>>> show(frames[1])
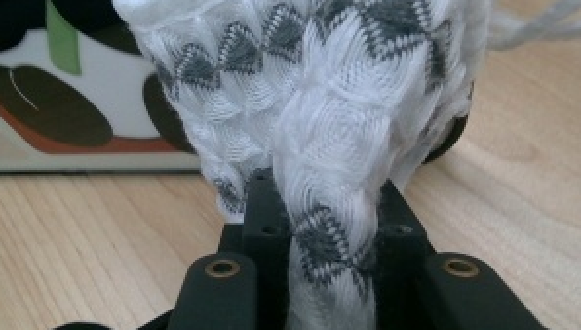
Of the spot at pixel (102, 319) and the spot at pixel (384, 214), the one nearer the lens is the spot at pixel (384, 214).
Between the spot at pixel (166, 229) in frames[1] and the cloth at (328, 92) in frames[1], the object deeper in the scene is the spot at pixel (166, 229) in frames[1].
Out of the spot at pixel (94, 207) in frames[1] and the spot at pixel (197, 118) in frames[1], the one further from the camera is the spot at pixel (94, 207) in frames[1].
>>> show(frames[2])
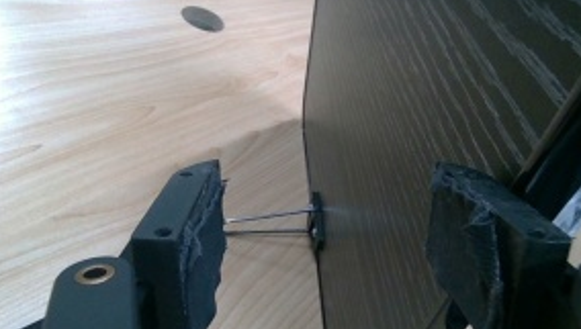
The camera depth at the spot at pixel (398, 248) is 16.3 cm.
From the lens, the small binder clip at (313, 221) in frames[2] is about 32.4 cm away.
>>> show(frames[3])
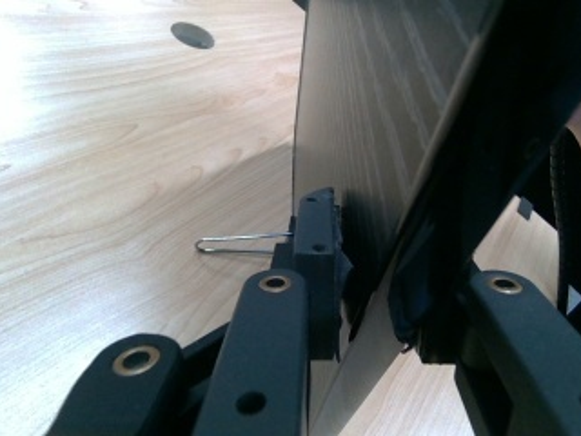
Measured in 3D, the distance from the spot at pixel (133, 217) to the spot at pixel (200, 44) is 25.9 cm.
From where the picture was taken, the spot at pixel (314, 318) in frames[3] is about 8.5 cm away.
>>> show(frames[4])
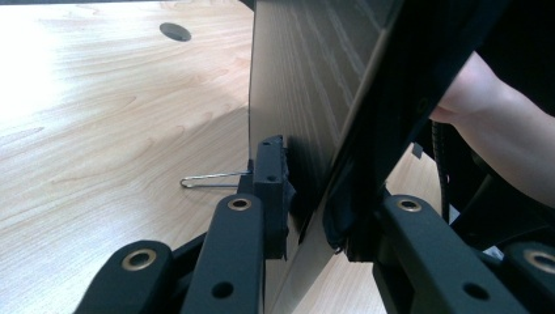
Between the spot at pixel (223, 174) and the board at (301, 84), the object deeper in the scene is the spot at pixel (223, 174).
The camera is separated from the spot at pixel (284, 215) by 8.8 cm.
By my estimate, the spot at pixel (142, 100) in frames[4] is 33.4 cm from the camera.
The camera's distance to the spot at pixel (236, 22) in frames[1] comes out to 8.2 cm.
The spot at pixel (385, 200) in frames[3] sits 7.4 cm from the camera.
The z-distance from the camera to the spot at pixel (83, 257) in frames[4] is 21.3 cm.
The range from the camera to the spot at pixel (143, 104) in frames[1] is 13.5 cm.
